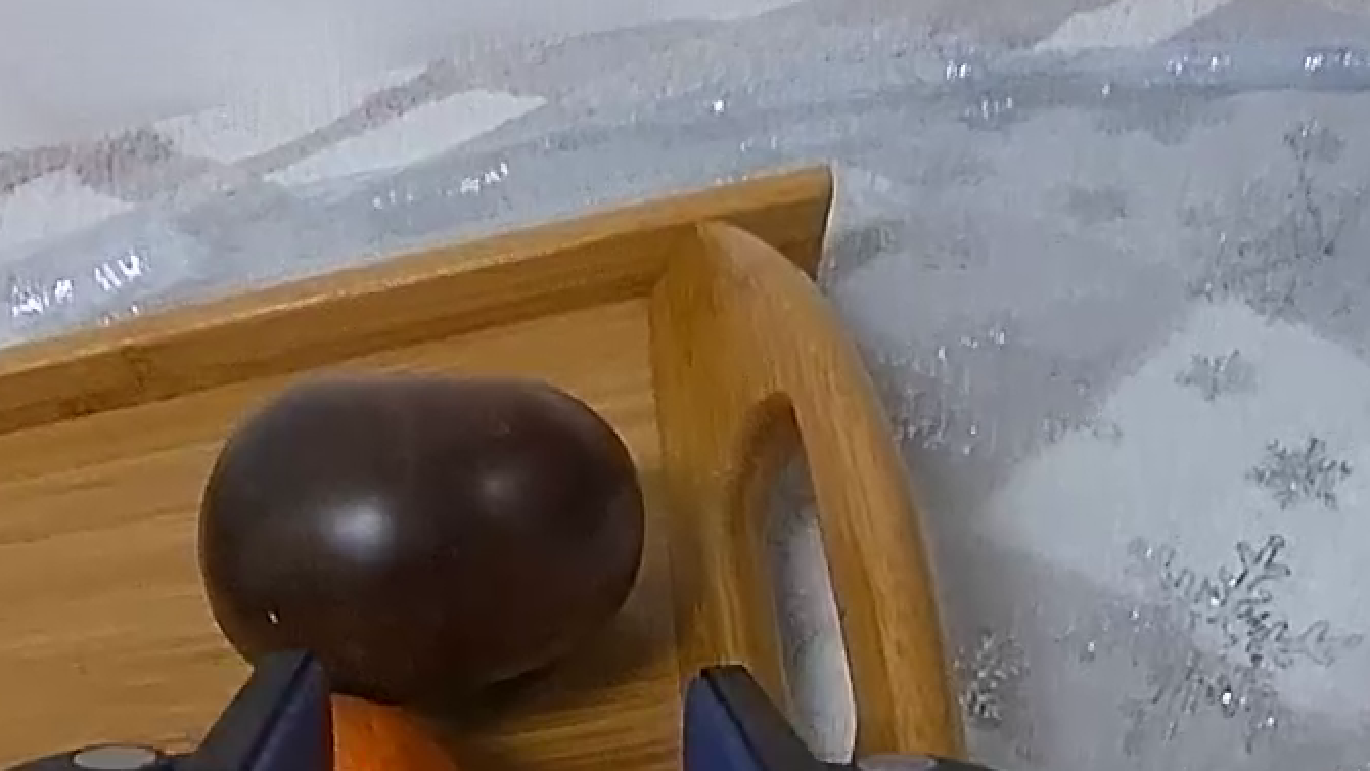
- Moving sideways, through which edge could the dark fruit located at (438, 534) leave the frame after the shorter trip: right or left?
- Left
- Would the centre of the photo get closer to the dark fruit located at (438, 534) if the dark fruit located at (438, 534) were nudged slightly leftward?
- No
